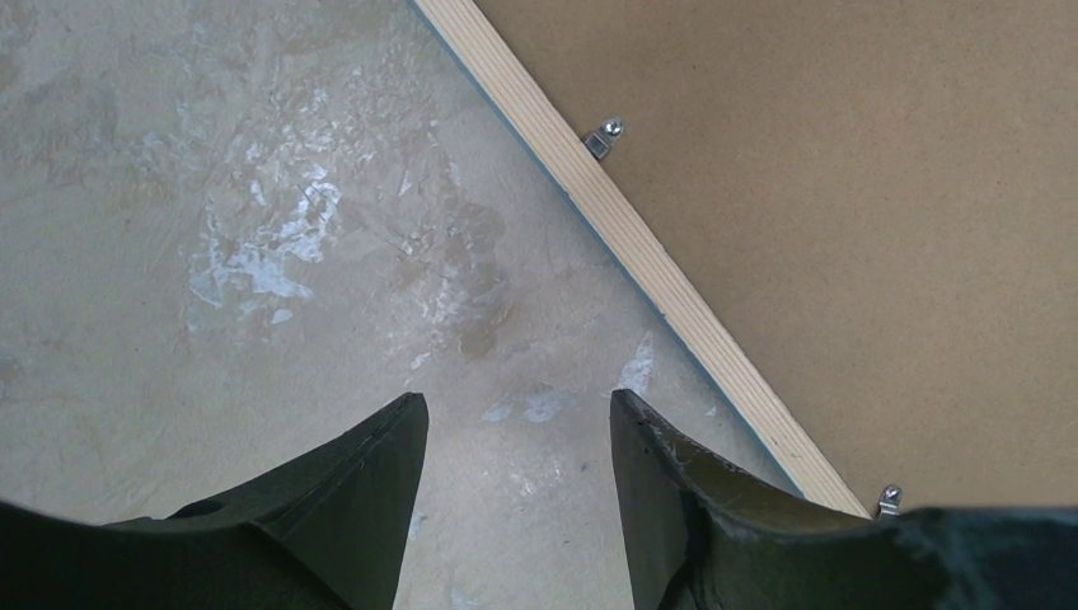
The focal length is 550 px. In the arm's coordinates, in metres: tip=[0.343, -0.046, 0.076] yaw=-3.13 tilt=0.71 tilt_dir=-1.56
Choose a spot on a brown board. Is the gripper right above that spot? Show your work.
Brown board: at (840, 164)
Spot straight below the gripper: (526, 355)
Gap right in the picture ≈ 0.114 m
Gap up in the picture ≈ 0.072 m
Picture right, in the arm's axes = (cos(yaw), sin(yaw)) = (cos(-3.13), sin(-3.13)) = (-1.000, -0.012)
Picture up, in the arm's axes = (-sin(yaw), cos(yaw)) = (0.012, -1.000)
Move = gap right · picture right + gap up · picture up = 0.114 · (-1.000, -0.012) + 0.072 · (0.012, -1.000) = (-0.113, -0.073) m
New position = tip + move = (0.343, -0.046) + (-0.113, -0.073) = (0.230, -0.119) m
Length of the move = √((-0.113)² + (-0.073)²) = 0.135 m
Lined up (within 0.02 m)? 0.135 ≥ 0.02, so no
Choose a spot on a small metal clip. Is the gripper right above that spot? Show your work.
Small metal clip: at (600, 140)
Spot straight below the gripper: (526, 355)
Gap right in the picture ≈ 0.028 m
Gap up in the picture ≈ 0.080 m
Picture right, in the arm's axes = (cos(yaw), sin(yaw)) = (cos(-3.13), sin(-3.13)) = (-1.000, -0.012)
Picture up, in the arm's axes = (-sin(yaw), cos(yaw)) = (0.012, -1.000)
Move = gap right · picture right + gap up · picture up = 0.028 · (-1.000, -0.012) + 0.080 · (0.012, -1.000) = (-0.027, -0.080) m
New position = tip + move = (0.343, -0.046) + (-0.027, -0.080) = (0.316, -0.126) m
Length of the move = √((-0.027)² + (-0.080)²) = 0.084 m
Lined up (within 0.02 m)? 0.084 ≥ 0.02, so no
